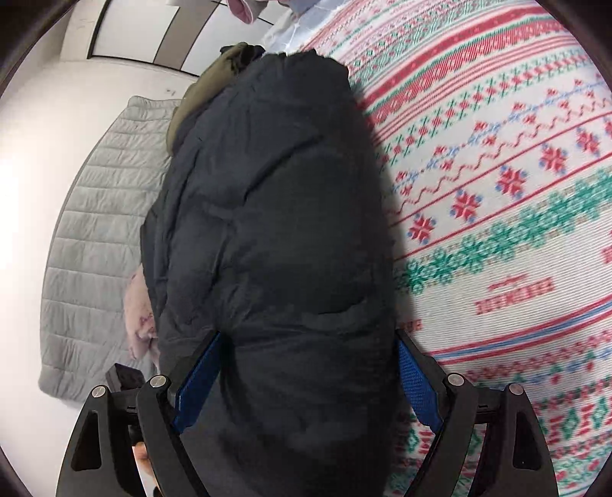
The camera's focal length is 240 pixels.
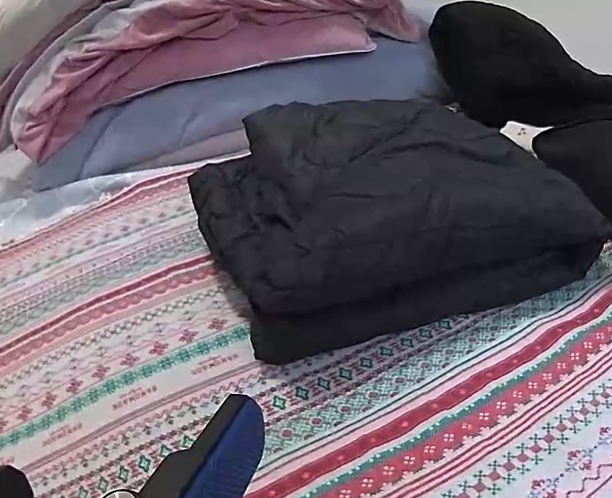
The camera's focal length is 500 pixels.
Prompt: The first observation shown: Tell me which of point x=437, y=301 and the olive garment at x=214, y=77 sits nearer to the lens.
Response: point x=437, y=301

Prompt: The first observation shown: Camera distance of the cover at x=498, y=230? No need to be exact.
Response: 8 centimeters

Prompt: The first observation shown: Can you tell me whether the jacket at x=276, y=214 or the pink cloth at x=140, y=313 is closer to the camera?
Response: the jacket

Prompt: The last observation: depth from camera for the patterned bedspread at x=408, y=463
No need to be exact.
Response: 27 centimeters

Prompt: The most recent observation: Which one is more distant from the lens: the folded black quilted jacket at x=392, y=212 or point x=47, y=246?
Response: point x=47, y=246

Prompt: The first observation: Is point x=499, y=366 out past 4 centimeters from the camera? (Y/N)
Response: Y

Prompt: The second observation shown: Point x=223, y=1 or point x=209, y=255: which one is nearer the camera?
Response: point x=209, y=255

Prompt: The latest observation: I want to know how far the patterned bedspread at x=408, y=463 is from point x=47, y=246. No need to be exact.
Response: 51 centimeters

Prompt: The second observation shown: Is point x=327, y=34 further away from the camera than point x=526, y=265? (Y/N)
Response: Y

